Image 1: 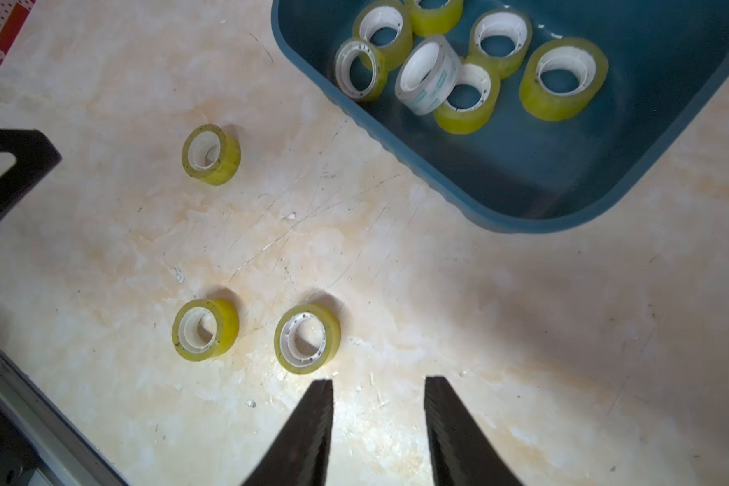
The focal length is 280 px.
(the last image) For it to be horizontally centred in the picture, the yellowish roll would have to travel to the right.
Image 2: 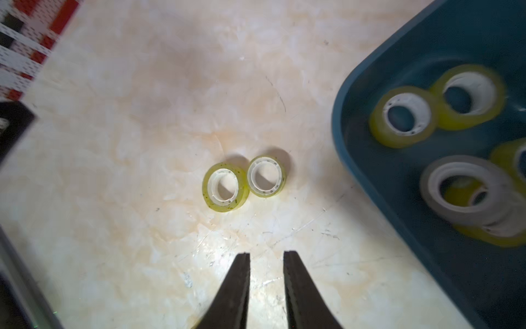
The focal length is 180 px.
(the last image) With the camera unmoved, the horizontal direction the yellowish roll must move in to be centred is left.
